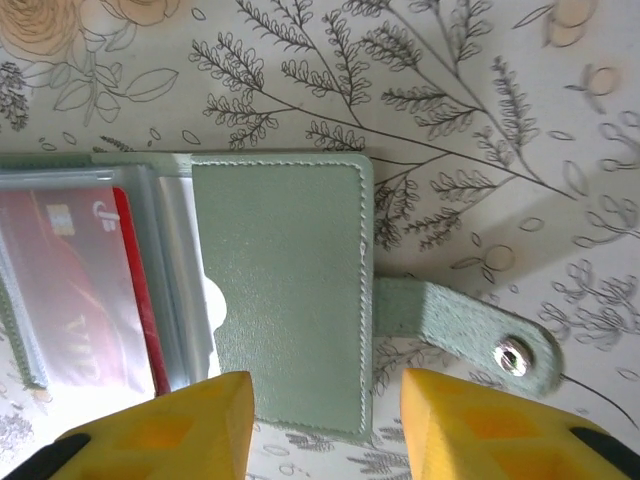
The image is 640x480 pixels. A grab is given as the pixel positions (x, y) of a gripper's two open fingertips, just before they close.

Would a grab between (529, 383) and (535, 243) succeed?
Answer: Yes

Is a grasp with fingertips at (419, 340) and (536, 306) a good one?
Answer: No

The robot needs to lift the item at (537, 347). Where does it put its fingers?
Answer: [[468, 379], [480, 259]]

